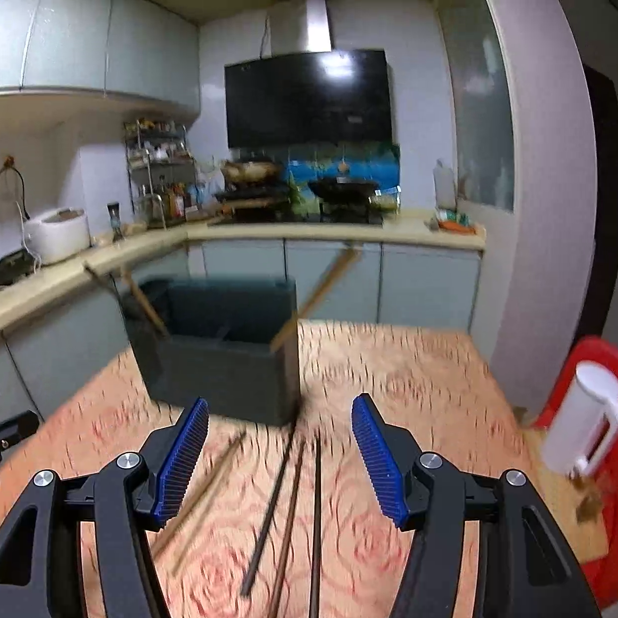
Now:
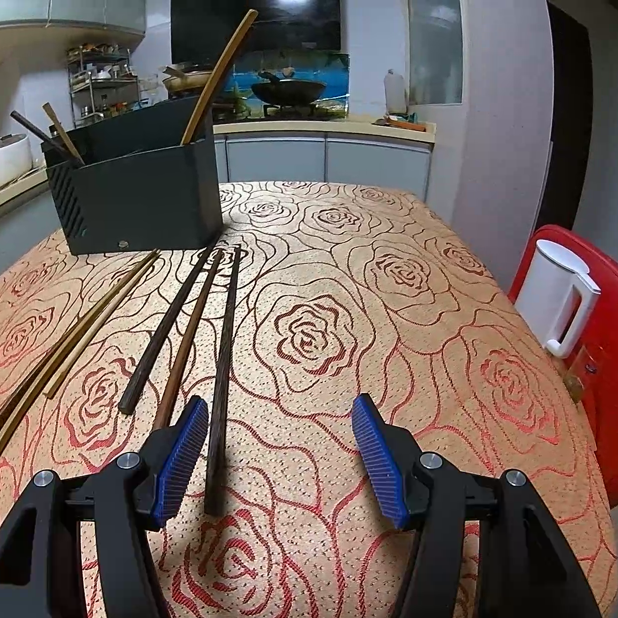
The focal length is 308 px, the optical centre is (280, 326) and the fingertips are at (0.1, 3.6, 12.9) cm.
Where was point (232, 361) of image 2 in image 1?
[321, 561]
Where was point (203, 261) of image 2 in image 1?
[288, 450]
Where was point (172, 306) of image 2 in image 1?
[269, 504]
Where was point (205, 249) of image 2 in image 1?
[287, 429]
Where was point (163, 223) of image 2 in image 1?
[248, 400]
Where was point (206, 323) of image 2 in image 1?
[299, 524]
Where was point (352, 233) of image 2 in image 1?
[415, 413]
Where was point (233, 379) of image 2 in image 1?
[322, 576]
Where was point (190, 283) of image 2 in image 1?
[281, 478]
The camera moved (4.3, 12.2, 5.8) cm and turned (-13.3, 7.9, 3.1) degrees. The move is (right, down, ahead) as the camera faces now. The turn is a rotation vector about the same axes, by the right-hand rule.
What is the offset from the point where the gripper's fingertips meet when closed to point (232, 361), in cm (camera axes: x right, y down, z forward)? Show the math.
In image 1: (321, 561)
Lens distortion: too large to triangulate
Estimated depth ≈ 18.5 cm
Right of the camera = (x − centre x) × depth ÷ focal length = (232 − 280) × 18.5 ÷ 308 = -2.9 cm
Down from the camera = (y − centre y) × depth ÷ focal length = (361 − 326) × 18.5 ÷ 308 = 2.1 cm
Offset = (right, down, depth) − fingertips = (-2.9, 2.1, 18.5) − (0.1, 3.6, 12.9) = (-3.0, -1.5, 5.6) cm
Between the fingers? no
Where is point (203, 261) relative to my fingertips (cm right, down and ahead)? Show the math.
In image 1: (288, 450)
Lens distortion: too large to triangulate
Estimated depth ≈ 28.1 cm
Right of the camera ≈ -7.3 cm
Down from the camera ≈ -6.1 cm
Offset = (right, down, depth) − fingertips = (-7.3, -6.1, 28.1) − (0.1, 3.6, 12.9) = (-7.4, -9.7, 15.2) cm
Between the fingers? no
